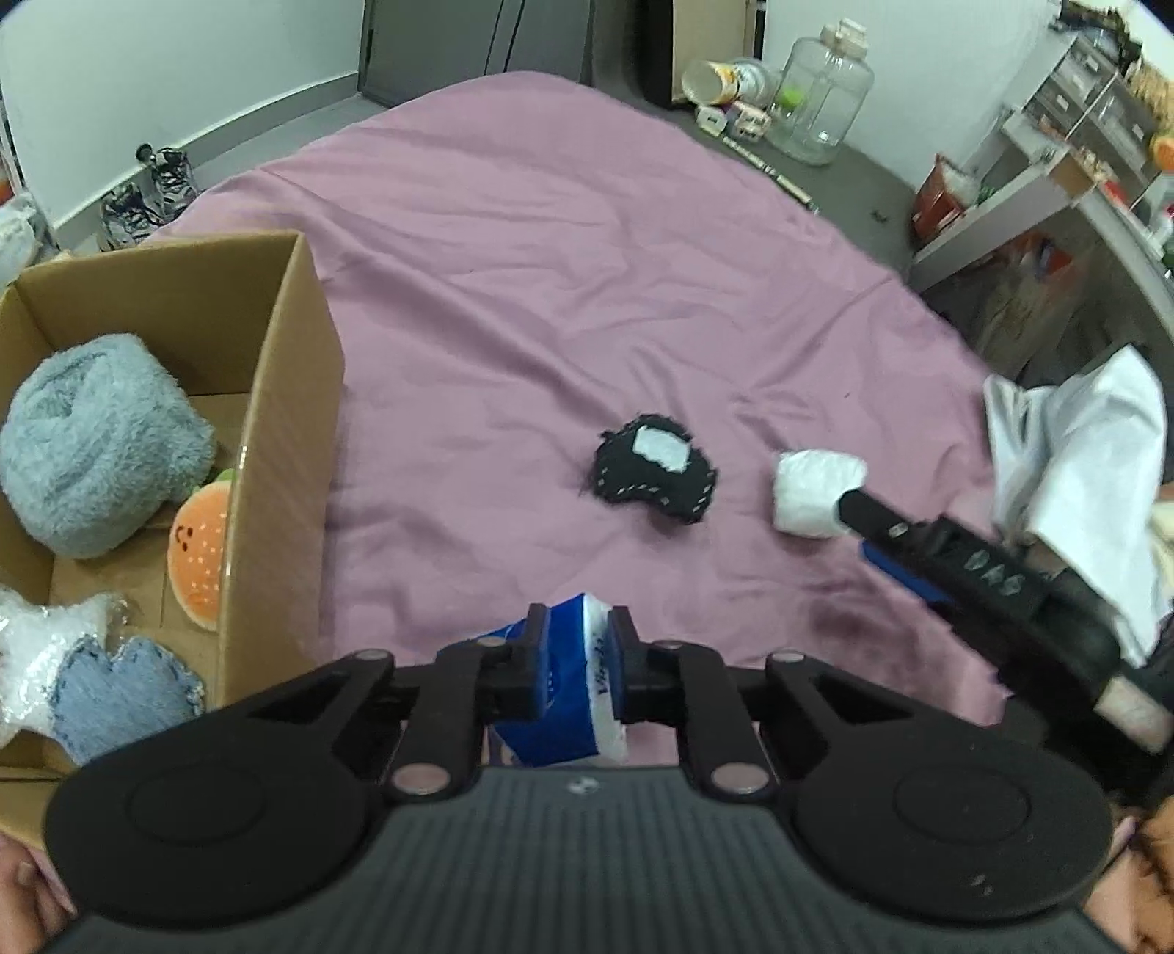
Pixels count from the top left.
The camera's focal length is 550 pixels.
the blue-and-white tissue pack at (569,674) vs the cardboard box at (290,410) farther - The cardboard box.
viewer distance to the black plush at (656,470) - 0.230 metres.
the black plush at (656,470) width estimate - 0.054 metres.
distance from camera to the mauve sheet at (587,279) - 0.301 metres.
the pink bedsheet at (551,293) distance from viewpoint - 0.290 metres.
